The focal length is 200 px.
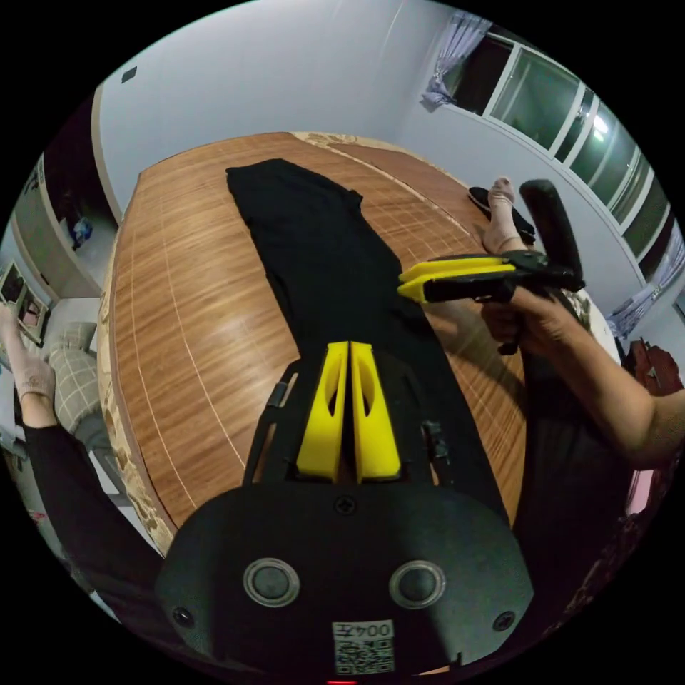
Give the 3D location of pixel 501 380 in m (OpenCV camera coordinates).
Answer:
(0.272, 0.054, 0.283)

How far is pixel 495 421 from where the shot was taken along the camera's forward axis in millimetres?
247

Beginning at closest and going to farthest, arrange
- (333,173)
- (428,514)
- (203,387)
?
(428,514)
(203,387)
(333,173)

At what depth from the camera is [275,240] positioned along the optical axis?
29.1 cm

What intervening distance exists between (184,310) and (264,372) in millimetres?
146

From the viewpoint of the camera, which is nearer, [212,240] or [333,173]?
[212,240]

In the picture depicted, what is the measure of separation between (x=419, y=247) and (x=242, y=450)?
460 mm

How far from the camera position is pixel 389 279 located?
0.959 ft

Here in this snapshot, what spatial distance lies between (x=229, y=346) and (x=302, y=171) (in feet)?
1.739

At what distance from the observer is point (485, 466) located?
0.667ft

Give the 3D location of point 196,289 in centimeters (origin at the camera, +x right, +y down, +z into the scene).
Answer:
(-20.8, -8.4, 23.0)

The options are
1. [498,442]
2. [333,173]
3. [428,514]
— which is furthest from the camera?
[333,173]

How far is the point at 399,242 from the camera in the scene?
0.369 metres

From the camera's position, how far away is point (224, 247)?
273 millimetres

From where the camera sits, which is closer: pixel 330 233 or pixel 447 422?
pixel 447 422

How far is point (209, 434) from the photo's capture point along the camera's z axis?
0.543ft

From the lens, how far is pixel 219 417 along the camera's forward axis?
6.94 inches

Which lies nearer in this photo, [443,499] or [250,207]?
[443,499]

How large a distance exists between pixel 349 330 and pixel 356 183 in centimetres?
51.8

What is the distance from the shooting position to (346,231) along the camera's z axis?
0.331 metres

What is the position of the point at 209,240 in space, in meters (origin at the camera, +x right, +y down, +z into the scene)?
(-0.235, -0.188, 0.273)

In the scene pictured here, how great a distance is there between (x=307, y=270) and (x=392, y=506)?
11.19 inches

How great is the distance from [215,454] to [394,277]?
1.071 ft
